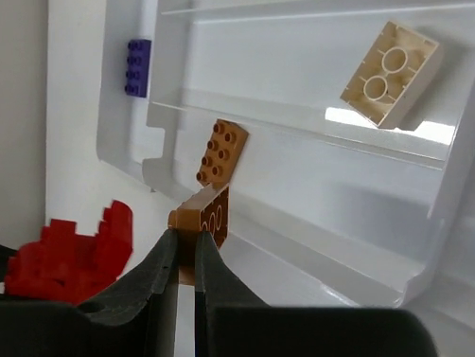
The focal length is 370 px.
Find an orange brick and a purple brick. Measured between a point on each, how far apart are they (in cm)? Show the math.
Orange brick: pixel (222, 151), depth: about 31.5 cm
Purple brick: pixel (139, 66), depth: about 41.9 cm
Difference in the image plane: about 13.9 cm
Depth difference = 41.9 - 31.5 = 10.4 cm
Straight-line distance = sqrt(difference in the image plane^2 + depth difference^2) = sqrt(13.9^2 + 10.4^2) = 17.4 cm
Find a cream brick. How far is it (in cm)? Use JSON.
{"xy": [391, 60], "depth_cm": 19.2}
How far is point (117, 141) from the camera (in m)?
0.460
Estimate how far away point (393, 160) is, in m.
0.215
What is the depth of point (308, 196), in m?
0.263
